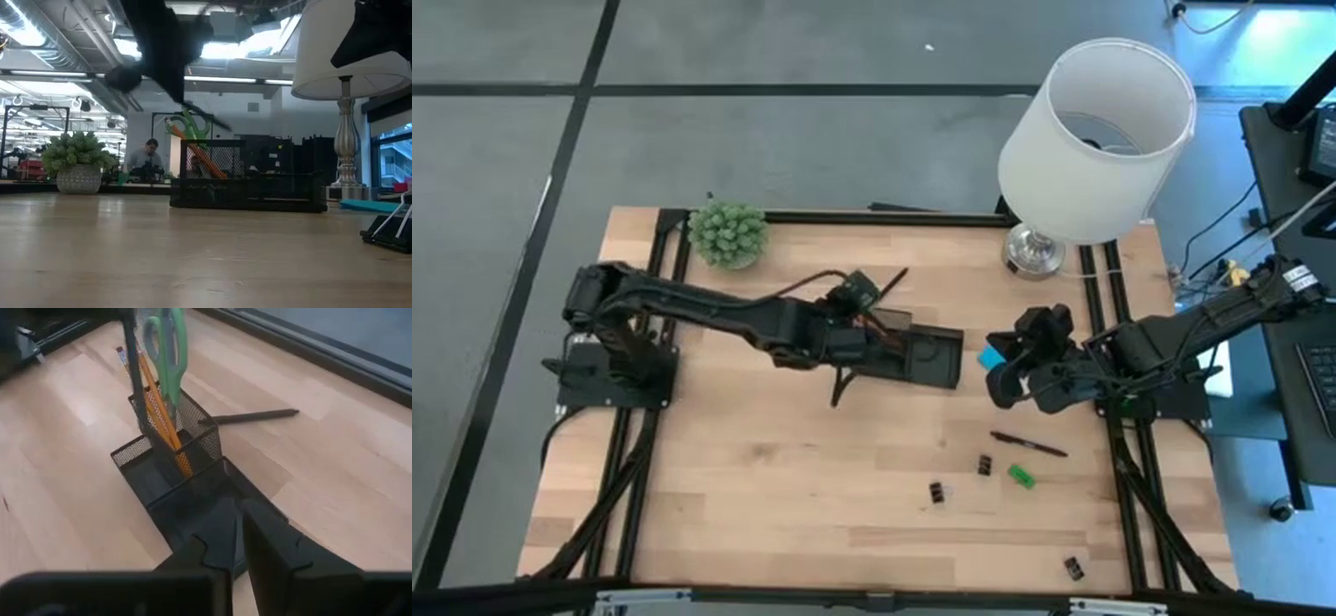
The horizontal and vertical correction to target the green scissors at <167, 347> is 6.5 centimeters left and 6.7 centimeters up.
